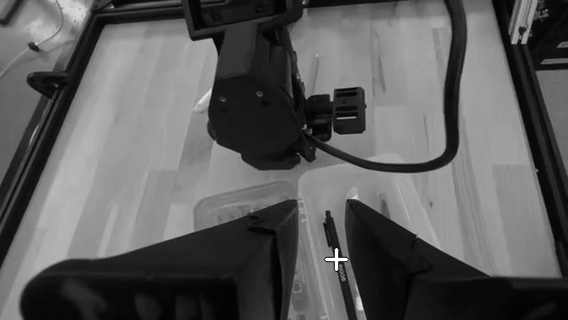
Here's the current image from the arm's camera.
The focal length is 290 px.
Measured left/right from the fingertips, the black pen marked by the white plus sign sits 1.8in to the right.
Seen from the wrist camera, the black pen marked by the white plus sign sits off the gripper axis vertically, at 6.3in down.
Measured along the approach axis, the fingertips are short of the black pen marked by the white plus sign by 6.9in.
